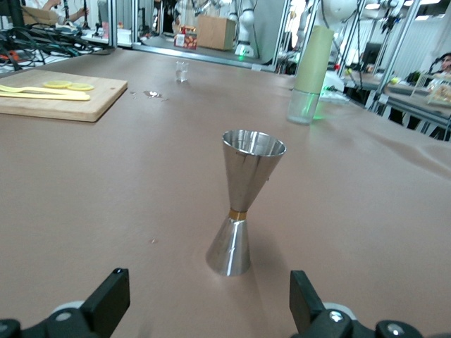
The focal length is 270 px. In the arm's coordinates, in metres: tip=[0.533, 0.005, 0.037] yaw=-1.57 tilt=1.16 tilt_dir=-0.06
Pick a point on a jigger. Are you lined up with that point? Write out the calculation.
Jigger: at (244, 168)
Going straight down, the gripper lands at: (203, 322)
Offset right in the image ≈ 0.015 m
Offset up in the image ≈ 0.049 m
Image right, in the arm's axes = (cos(yaw), sin(yaw)) = (cos(-1.57), sin(-1.57)) = (0.001, -1.000)
Image up, in the arm's axes = (-sin(yaw), cos(yaw)) = (1.000, 0.001)
Move = offset right × image right + offset up × image up = 0.015 × (0.001, -1.000) + 0.049 × (1.000, 0.001) = (0.049, -0.015) m
Target = tip + move = (0.533, 0.005) + (0.049, -0.015) = (0.582, -0.010) m
Length of the move = √(0.049² + (-0.015)²) = 0.051 m
Lined up (within 0.02 m)? 0.051 ≥ 0.02, so no
